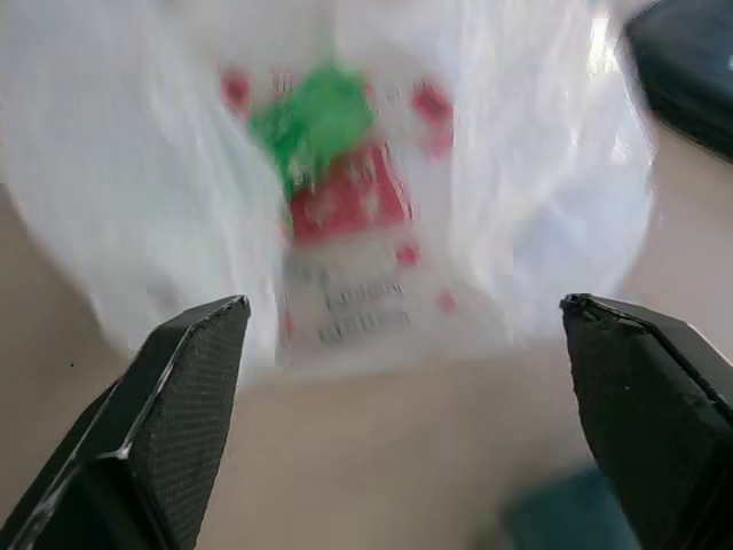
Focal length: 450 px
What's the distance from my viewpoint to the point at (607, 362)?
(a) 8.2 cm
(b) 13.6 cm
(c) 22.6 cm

(a)

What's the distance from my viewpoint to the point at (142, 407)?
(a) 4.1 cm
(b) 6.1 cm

(b)

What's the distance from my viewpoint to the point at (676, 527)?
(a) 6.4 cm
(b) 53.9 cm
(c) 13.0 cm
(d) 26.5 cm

(a)

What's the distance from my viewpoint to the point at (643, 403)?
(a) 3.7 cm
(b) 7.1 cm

(b)

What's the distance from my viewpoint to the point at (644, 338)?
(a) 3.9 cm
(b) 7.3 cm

(b)

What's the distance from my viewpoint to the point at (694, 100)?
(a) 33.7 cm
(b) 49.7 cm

(a)

